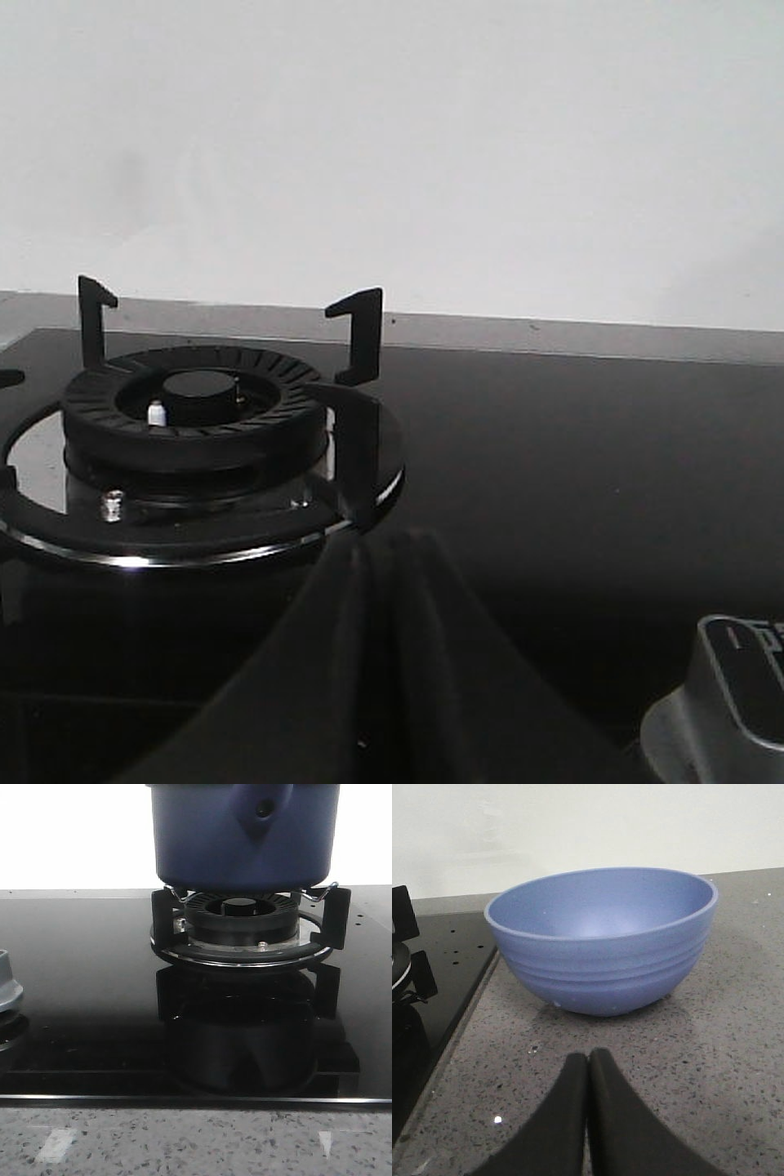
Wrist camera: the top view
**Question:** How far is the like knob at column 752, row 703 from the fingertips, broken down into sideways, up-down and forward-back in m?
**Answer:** right 0.079, down 0.057 and forward 0.037

